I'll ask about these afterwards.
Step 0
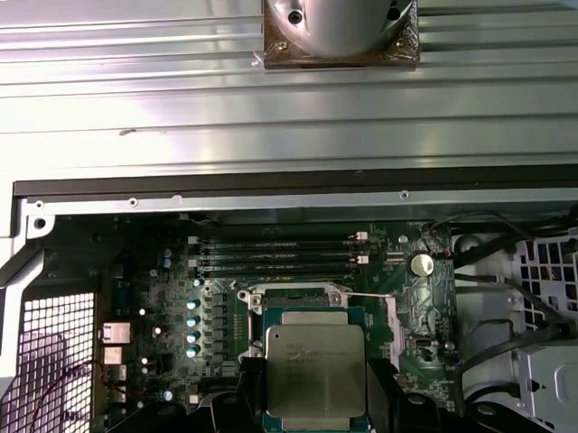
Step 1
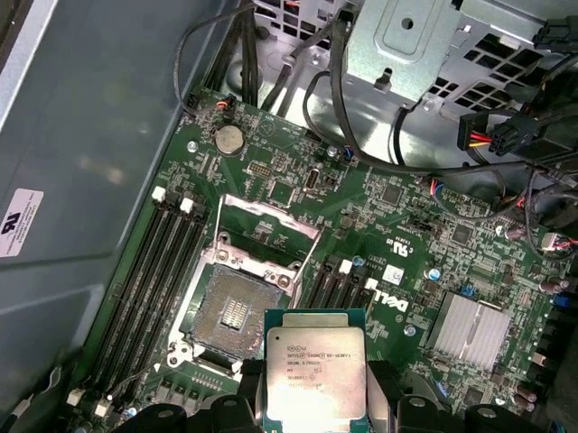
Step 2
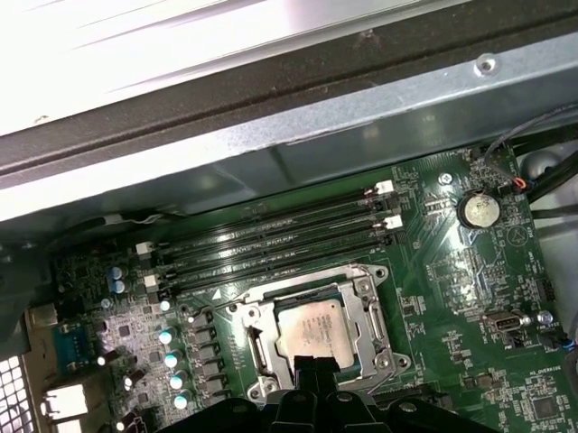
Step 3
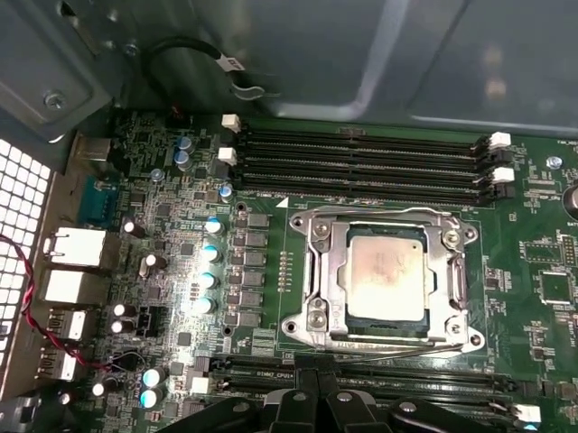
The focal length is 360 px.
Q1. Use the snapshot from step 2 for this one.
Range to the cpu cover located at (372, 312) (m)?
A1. Looks like 0.213 metres.

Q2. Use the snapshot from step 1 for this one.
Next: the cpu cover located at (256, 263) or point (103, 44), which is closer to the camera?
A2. That's point (103, 44).

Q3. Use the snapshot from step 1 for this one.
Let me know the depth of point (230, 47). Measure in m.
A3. The camera is 0.274 metres from point (230, 47).

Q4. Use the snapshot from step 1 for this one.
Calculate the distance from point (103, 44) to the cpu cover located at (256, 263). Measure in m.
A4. 0.154 metres

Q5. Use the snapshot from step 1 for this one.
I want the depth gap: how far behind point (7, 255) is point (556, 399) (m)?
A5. About 0.077 metres further away.

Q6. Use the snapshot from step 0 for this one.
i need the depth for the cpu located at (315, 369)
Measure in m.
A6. The cpu located at (315, 369) sits about 0.145 metres away.

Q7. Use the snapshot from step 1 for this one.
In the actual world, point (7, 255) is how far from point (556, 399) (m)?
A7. Roughly 0.315 metres in a straight line.

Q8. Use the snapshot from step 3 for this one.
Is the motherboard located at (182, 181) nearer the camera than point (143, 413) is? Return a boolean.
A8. false

